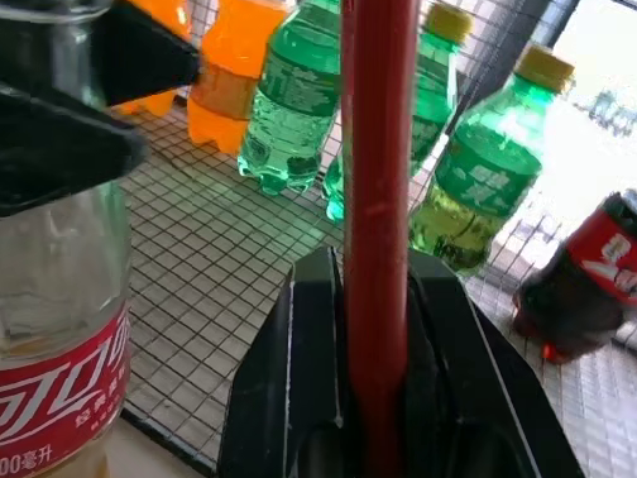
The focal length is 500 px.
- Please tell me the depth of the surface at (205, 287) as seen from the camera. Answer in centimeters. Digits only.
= 26.1
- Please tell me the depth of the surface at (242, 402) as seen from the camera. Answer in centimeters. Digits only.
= 6.2
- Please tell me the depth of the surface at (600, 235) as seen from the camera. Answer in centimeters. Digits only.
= 28.6
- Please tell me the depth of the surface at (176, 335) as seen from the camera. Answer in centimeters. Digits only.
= 23.1
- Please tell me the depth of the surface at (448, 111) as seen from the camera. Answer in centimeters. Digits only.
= 30.4
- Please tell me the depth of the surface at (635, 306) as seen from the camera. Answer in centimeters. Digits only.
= 28.8
